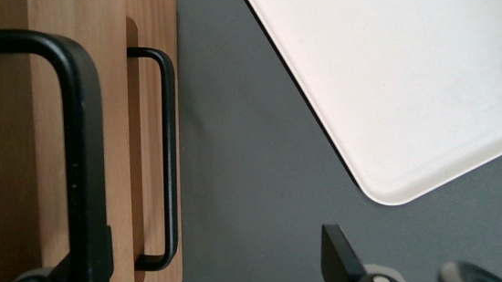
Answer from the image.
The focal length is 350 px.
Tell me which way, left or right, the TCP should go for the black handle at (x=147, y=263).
The answer is left.
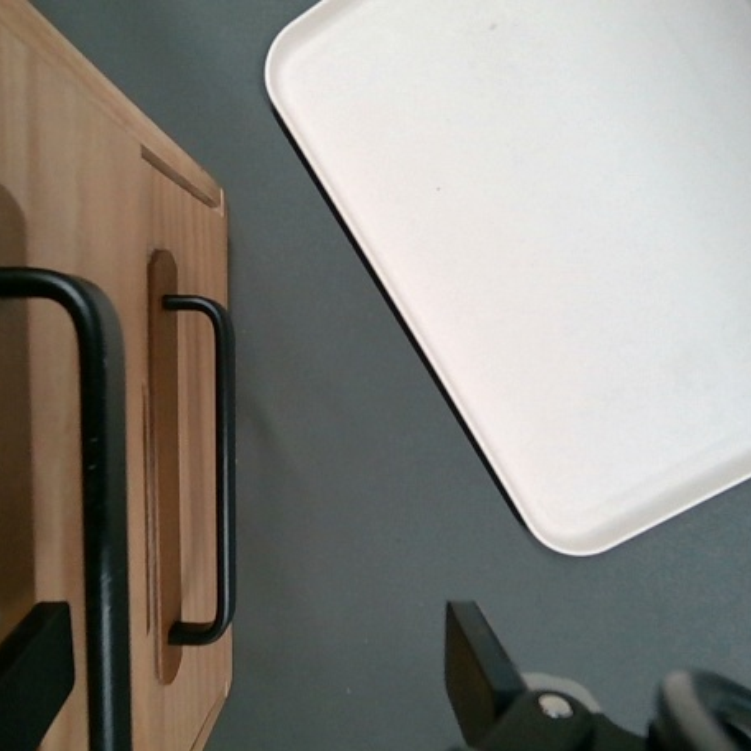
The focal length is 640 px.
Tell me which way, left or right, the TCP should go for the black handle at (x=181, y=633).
The answer is left.
